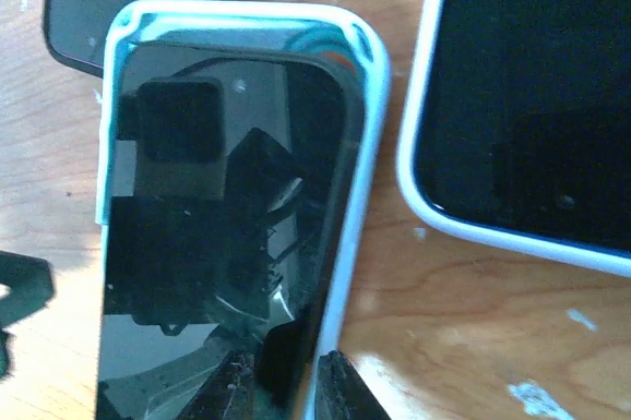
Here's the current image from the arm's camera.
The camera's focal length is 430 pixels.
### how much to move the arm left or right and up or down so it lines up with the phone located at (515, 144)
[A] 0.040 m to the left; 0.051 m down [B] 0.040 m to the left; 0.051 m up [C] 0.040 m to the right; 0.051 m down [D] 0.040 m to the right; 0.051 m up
[D] 0.040 m to the right; 0.051 m up

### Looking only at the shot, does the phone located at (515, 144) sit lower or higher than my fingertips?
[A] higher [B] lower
[A] higher

